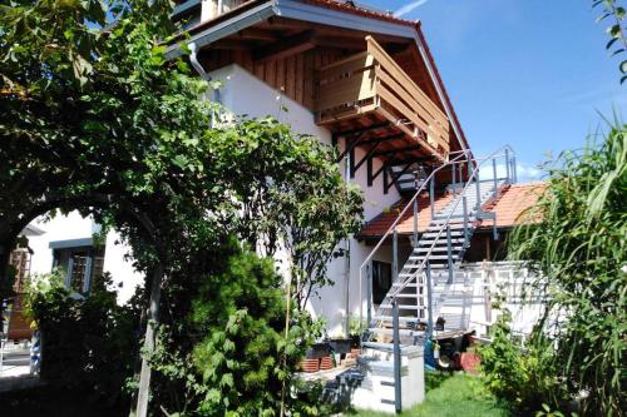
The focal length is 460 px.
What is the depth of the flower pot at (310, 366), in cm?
829.3
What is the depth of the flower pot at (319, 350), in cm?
615.2
